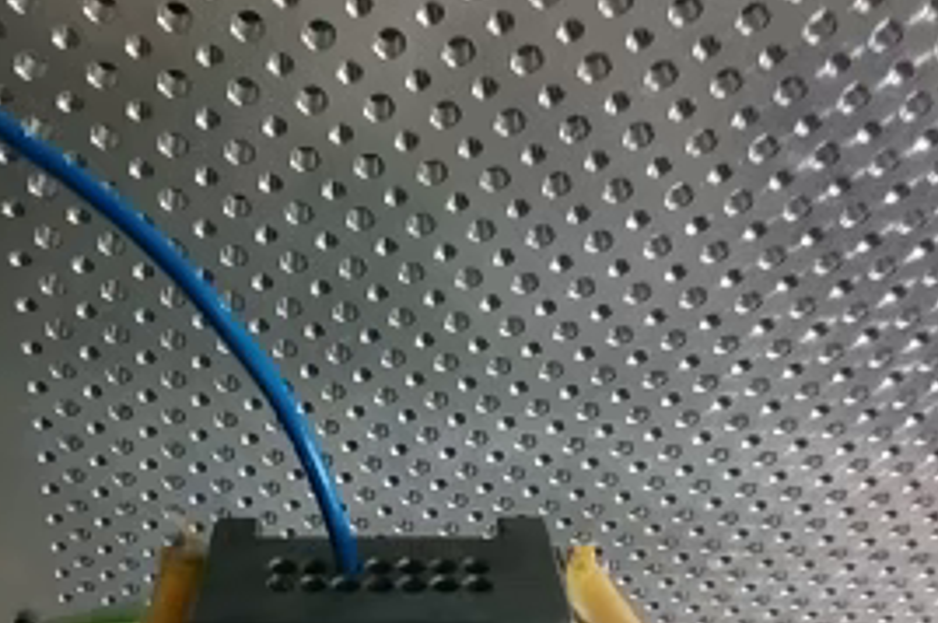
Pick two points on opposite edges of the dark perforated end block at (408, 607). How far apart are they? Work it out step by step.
Actual size ≈ 4.0 cm
Opposite edges: (194, 607), (568, 607)
Apparent size = 568 - 194 = 374 px
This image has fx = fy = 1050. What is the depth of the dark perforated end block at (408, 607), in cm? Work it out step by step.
Distance from the camera = focal length * actual size / apparent size = 1050 * 4.0 / 374 = 11.2 cm
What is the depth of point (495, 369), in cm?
39.4
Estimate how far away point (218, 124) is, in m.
0.32
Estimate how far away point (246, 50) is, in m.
0.30
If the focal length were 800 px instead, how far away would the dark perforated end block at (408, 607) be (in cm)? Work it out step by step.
Distance from the camera = focal length * actual size / apparent size = 800 * 4.0 / 374 = 8.6 cm
